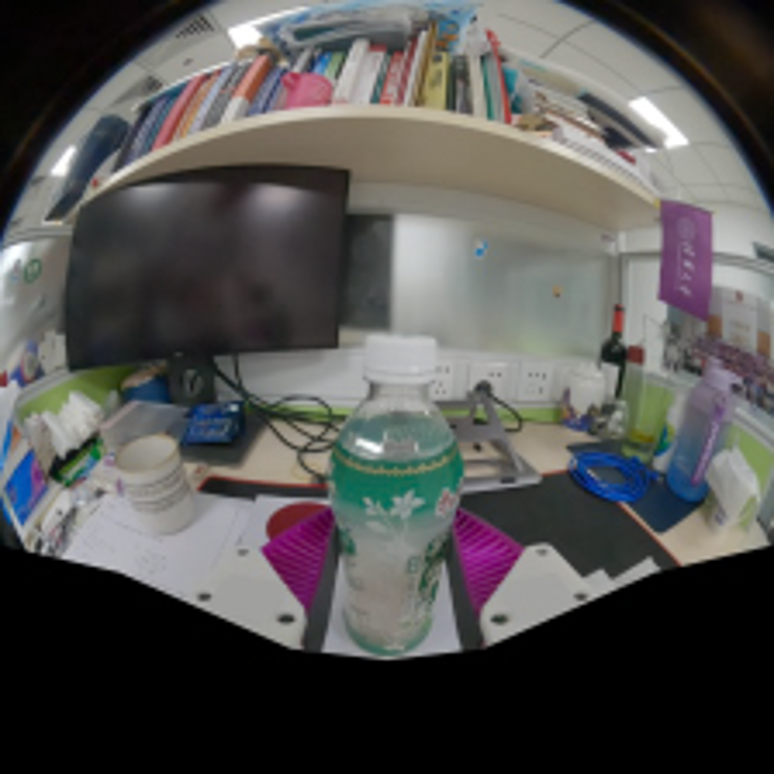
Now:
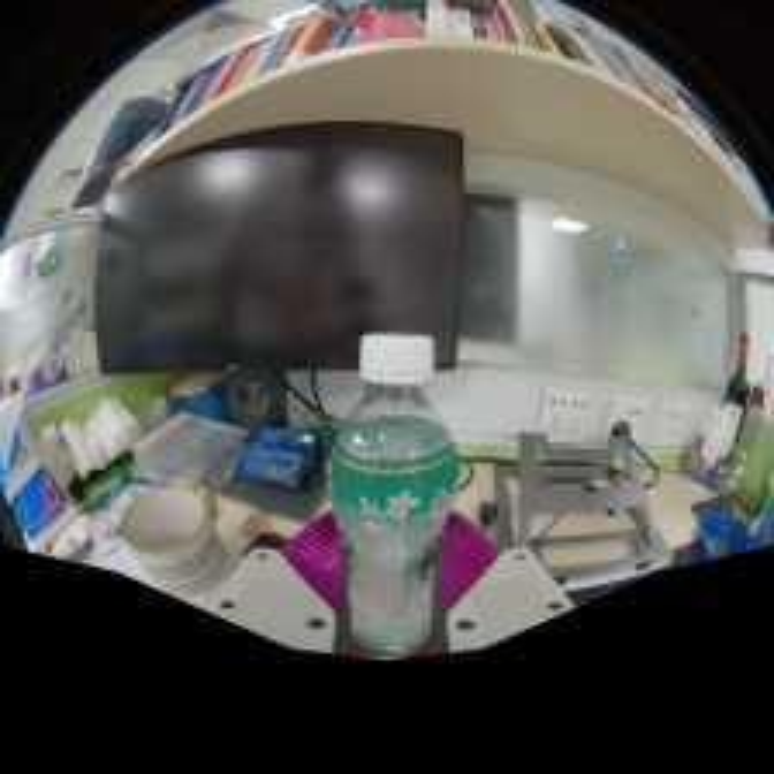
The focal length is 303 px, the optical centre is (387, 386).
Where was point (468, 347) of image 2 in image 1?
[347, 331]
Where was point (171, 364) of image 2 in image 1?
[127, 358]
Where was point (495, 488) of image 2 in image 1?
hidden
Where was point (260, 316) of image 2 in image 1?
[196, 315]
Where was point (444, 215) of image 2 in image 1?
[328, 235]
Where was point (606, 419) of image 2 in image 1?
[468, 381]
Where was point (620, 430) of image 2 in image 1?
[480, 388]
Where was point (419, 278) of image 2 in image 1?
[309, 282]
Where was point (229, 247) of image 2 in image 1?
[173, 263]
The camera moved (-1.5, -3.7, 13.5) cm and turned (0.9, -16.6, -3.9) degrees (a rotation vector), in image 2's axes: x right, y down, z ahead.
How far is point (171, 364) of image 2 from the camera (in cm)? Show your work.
Same point in image 1: (127, 358)
Lens distortion: too large to triangulate
Depth by eye: about 33.9 cm
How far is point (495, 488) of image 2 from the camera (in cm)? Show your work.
Same point in image 1: hidden, so can't triangulate
Depth by eye: about 37.3 cm
